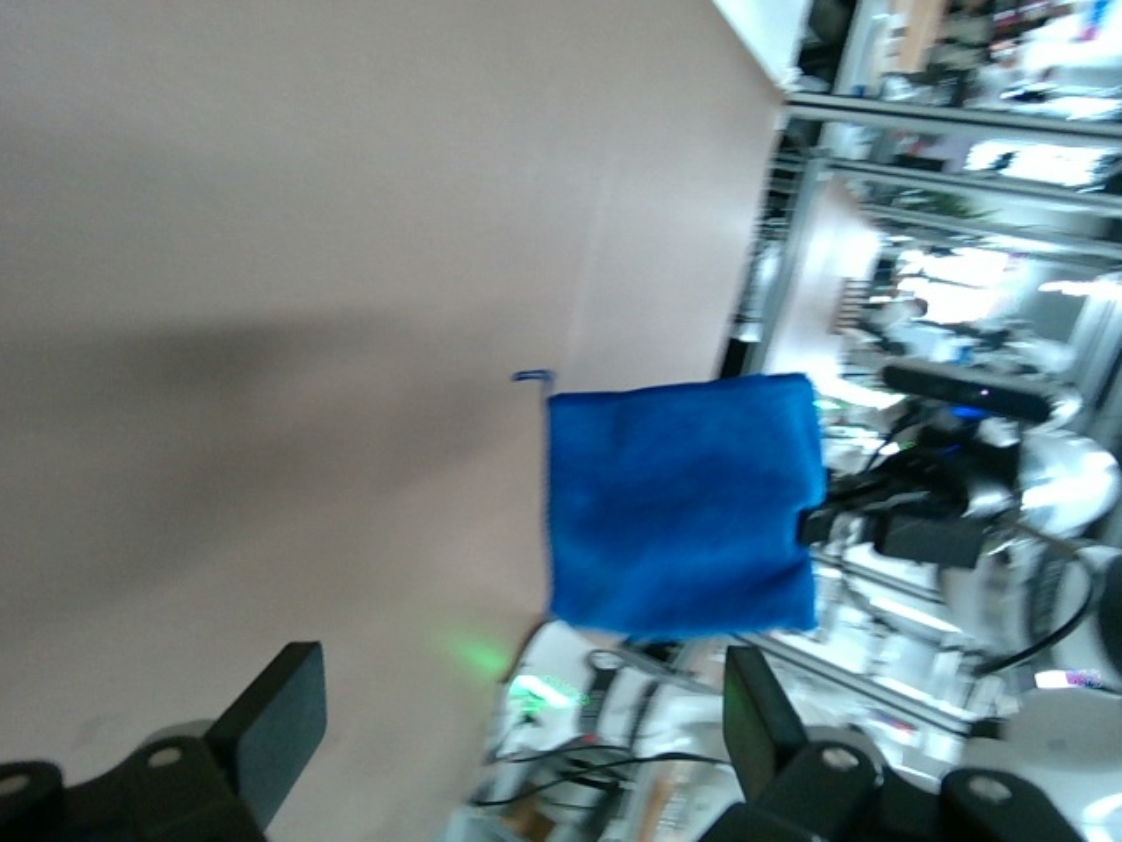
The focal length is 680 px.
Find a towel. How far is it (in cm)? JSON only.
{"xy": [684, 483], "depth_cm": 41.1}
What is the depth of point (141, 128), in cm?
35.0
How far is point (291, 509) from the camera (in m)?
0.525
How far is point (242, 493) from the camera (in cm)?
48.0
